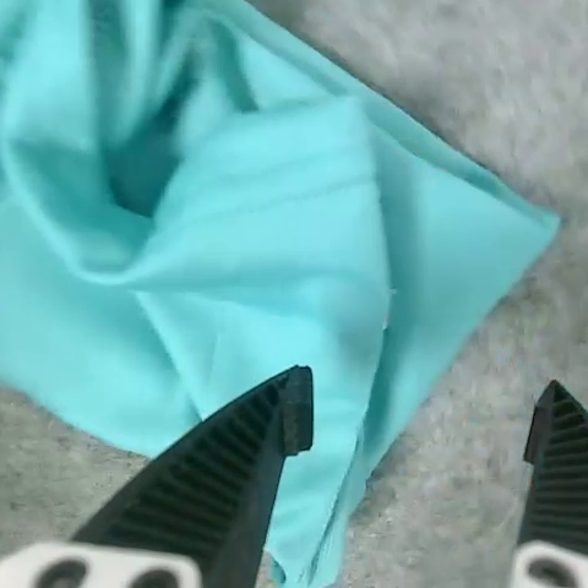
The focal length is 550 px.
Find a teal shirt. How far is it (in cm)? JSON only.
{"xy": [194, 213], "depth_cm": 15.0}
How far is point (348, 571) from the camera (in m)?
0.21
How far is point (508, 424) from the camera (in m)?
0.19
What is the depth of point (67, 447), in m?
0.19
